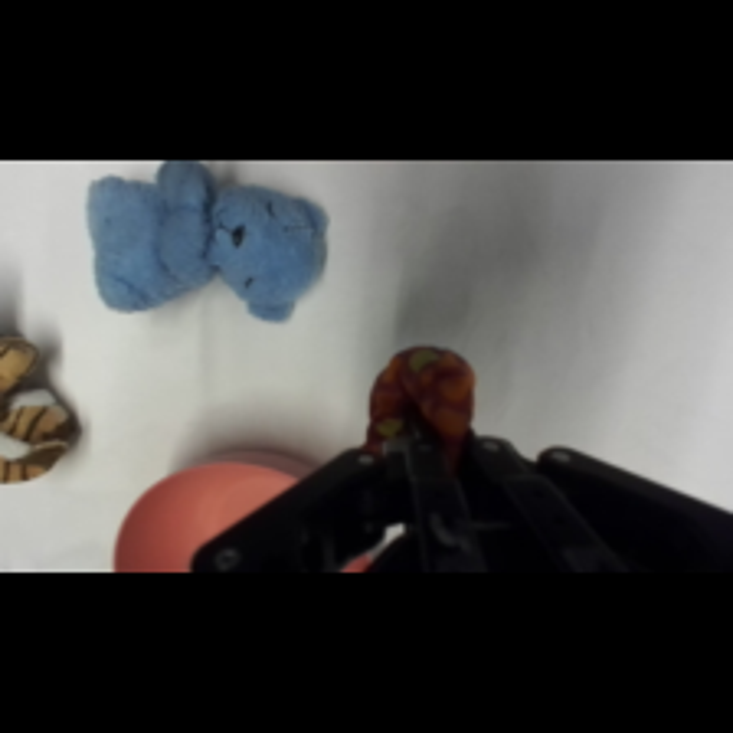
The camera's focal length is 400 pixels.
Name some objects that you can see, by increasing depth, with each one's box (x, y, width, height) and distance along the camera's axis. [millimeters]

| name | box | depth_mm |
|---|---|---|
| blue teddy bear | [88, 160, 239, 161] | 216 |
| tiger striped plush toy | [0, 337, 72, 147] | 275 |
| pink bowl | [115, 461, 183, 112] | 285 |

